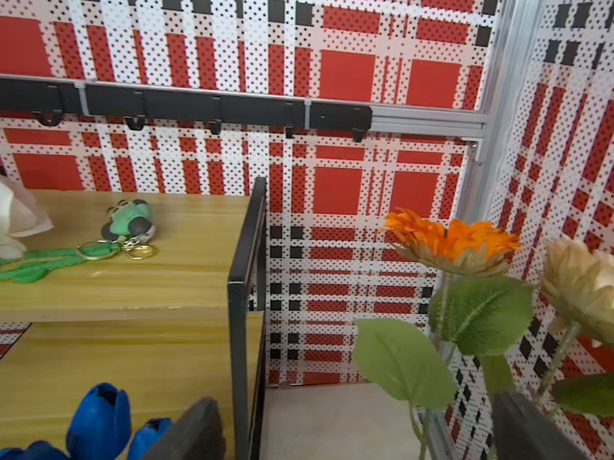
**To guide a person at the camera from the green keychain to the leaf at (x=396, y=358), do I say go right or left?**
right

**If someone viewed this photo upside down, would the leaf look lower than the green keychain to them?**
no

**Would pushing the green keychain toward the gripper mean moving it rightward in the camera's view?**
yes

